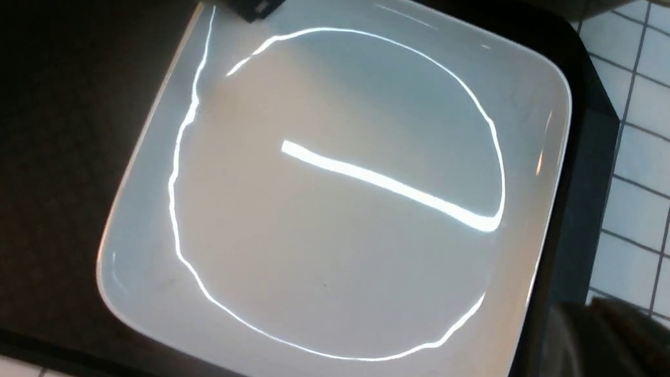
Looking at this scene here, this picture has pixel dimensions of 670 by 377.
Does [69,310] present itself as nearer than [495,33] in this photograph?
Yes

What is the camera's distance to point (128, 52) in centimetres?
36.2

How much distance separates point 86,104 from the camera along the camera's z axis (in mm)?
352

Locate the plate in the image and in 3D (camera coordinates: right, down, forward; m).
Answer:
[335, 207], at (0.000, 0.011, 0.359)

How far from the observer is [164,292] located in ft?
1.100

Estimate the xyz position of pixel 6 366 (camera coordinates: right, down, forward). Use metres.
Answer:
(-0.173, 0.094, 0.322)

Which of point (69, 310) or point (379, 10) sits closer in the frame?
point (69, 310)

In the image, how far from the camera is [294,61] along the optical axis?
37.3cm

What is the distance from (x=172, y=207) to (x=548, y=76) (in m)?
0.255

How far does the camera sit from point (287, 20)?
376 millimetres

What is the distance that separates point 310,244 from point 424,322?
83 millimetres

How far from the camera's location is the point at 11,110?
1.137 ft

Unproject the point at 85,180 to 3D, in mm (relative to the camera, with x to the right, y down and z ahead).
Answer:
(-140, -4, 344)

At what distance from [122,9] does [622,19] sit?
0.349 metres

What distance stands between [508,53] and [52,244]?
30.2cm

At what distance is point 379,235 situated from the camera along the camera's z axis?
0.358m

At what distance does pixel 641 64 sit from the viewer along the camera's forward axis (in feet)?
1.394
